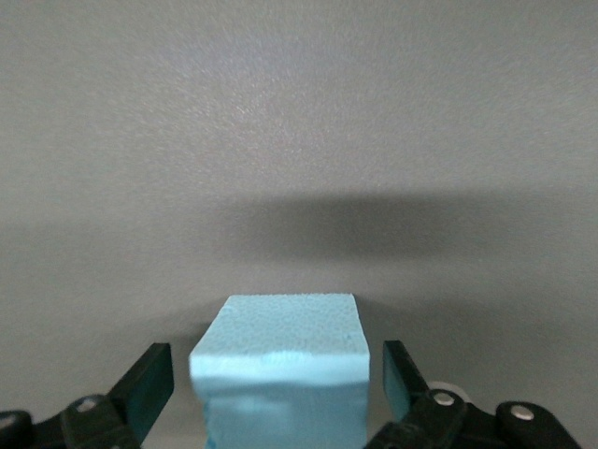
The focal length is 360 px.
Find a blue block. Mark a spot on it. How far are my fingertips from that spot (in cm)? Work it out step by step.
Where the fingertips would meet: pixel (279, 365), depth ≈ 16.4 cm
Blue block: pixel (278, 365), depth ≈ 11.5 cm
Forward = object depth - fingertip depth = 11.5 - 16.4 = -4.9 cm
Right of the fingertips ≈ 0.3 cm
Down from the fingertips ≈ -1.9 cm
Total distance = sqrt(forward^2 + right^2 + down^2) = sqrt((-4.9)^2 + 0.3^2 + (-1.9)^2) = 5.3 cm
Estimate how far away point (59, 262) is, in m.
0.172
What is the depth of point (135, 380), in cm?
12.0
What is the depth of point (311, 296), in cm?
16.8
